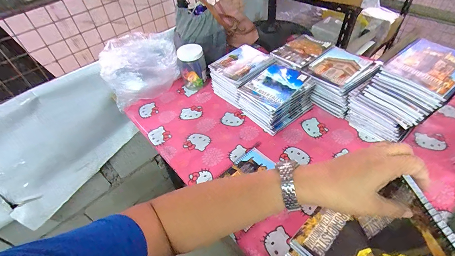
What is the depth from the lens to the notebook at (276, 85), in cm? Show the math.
Opposite edges: (262, 108), (307, 76)
Actual size across the view ≈ 18.4 cm
Apparent size = sqrt((307 - 262)^2 + (108 - 76)^2) = 55 px
Focal length ≈ 240 px
Distance = focal length * actual size / apparent size = 240 * 18.4 / 55 = 80.3 cm
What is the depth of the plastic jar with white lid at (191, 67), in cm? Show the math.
Opposite edges: (187, 44), (197, 90)
Actual size across the view ≈ 18.9 cm
Apparent size = sqrt((197 - 187)^2 + (90 - 44)^2) = 47 px
Distance = focal length * actual size / apparent size = 240 * 18.9 / 47 = 96.5 cm
